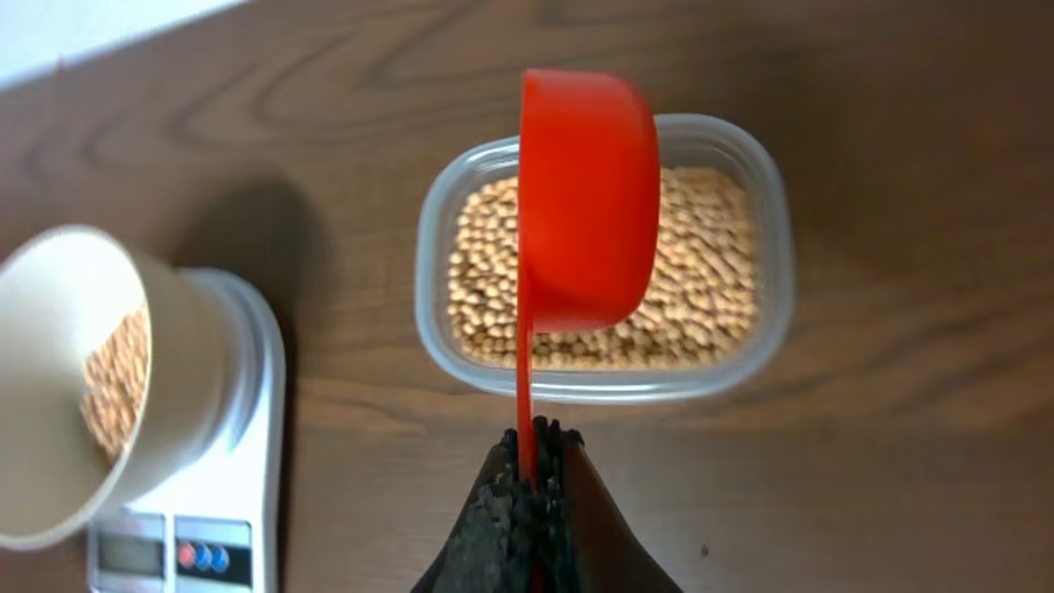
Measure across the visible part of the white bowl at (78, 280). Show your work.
True size: about 14.0 cm
Edges: (113, 238), (113, 509)
Apparent size = 509 - 238 = 271 px
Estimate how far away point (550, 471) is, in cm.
8.1
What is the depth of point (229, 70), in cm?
43.3
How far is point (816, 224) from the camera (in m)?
0.266
